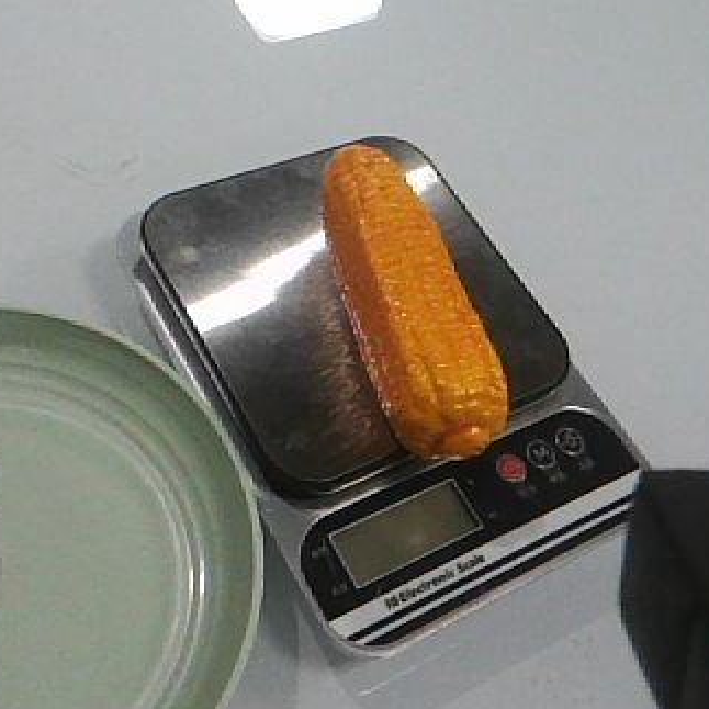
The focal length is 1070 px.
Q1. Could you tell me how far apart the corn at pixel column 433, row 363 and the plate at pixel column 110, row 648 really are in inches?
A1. roughly 6 inches

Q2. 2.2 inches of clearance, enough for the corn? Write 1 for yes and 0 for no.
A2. 1

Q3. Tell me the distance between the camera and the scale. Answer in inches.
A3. roughly 15 inches

